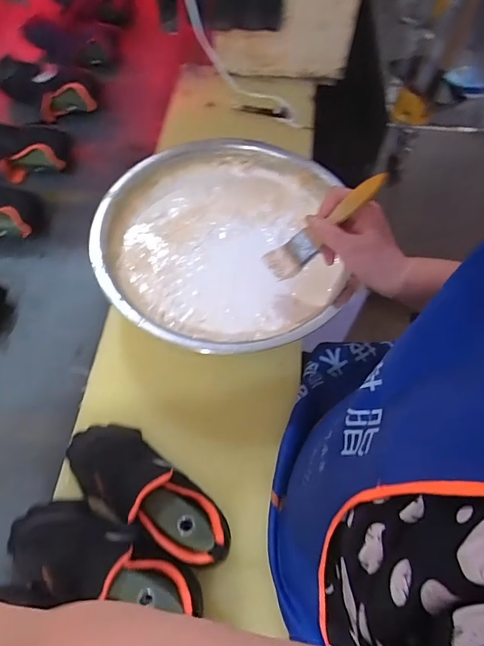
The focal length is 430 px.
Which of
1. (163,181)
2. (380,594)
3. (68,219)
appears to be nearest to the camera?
(380,594)

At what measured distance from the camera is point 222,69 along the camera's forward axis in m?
0.82

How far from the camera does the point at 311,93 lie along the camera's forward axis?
823 millimetres

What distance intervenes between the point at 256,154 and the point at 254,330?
0.27 metres

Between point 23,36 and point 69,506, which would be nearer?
point 69,506

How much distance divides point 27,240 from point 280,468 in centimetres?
54.5

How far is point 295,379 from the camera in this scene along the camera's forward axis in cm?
55.1

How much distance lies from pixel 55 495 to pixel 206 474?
0.547 feet

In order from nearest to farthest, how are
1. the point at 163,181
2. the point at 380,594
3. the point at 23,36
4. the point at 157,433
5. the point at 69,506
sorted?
the point at 380,594, the point at 69,506, the point at 157,433, the point at 163,181, the point at 23,36

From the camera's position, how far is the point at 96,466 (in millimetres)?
453

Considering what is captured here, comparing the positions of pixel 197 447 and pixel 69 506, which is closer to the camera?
pixel 69 506

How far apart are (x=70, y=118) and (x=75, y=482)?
2.355ft

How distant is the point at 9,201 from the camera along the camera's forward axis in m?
0.69

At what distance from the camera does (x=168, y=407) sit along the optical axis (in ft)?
1.75

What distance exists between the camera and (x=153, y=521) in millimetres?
395

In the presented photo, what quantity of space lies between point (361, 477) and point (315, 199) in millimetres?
416

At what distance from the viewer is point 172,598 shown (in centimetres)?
36.3

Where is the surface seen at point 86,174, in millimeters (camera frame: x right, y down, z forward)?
(-290, -278, 796)

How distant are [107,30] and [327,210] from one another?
0.76m

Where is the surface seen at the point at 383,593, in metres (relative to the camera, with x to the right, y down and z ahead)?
(0.071, 0.136, 0.214)

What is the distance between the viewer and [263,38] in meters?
0.76

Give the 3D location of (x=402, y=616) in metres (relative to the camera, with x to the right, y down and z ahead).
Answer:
(0.075, 0.137, 0.199)

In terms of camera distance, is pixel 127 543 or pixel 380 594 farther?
pixel 127 543
